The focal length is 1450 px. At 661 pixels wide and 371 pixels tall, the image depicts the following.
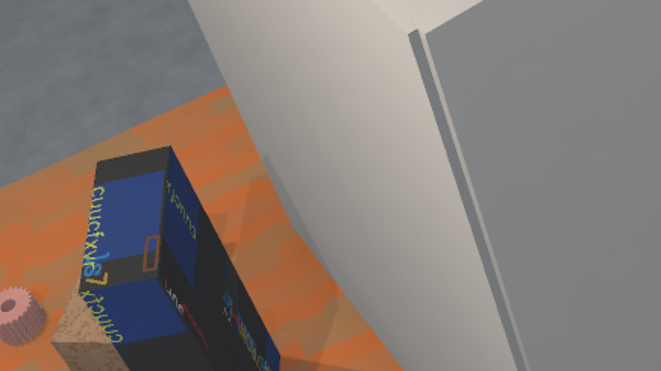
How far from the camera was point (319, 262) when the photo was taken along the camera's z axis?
893 millimetres

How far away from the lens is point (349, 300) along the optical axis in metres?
0.865

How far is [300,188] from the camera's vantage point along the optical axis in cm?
79.3

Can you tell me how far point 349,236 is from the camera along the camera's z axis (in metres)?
0.731

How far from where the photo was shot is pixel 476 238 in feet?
1.592

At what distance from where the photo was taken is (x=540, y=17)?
0.435 m
